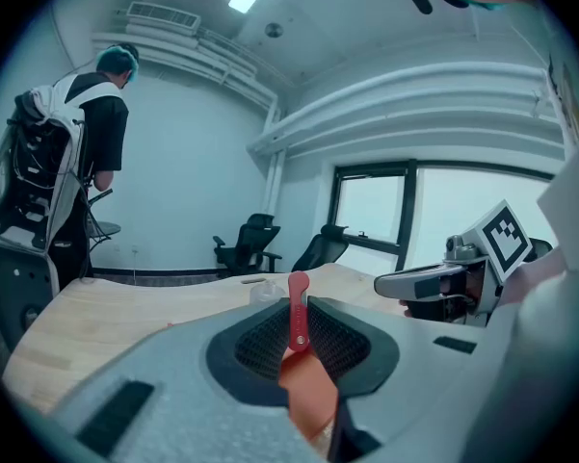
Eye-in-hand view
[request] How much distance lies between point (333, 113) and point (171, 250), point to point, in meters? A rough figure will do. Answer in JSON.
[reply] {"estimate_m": 2.4}
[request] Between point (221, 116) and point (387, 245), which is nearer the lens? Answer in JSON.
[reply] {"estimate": "point (387, 245)"}
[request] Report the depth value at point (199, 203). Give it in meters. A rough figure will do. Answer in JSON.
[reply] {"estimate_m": 1.7}
